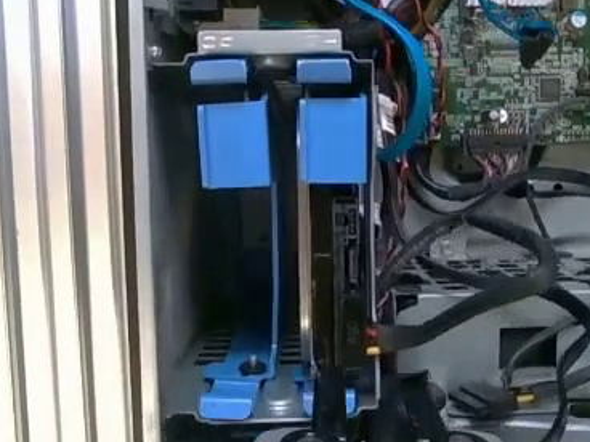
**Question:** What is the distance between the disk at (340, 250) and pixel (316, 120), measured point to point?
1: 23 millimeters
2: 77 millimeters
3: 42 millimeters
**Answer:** 3: 42 millimeters

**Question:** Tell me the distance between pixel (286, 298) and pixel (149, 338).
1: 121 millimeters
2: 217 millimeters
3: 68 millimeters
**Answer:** 3: 68 millimeters

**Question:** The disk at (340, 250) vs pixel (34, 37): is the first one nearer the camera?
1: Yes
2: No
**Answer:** 1: Yes

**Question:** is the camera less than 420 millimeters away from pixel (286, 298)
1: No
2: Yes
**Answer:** 2: Yes

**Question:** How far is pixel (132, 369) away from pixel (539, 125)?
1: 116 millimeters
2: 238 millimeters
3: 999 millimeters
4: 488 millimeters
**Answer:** 2: 238 millimeters

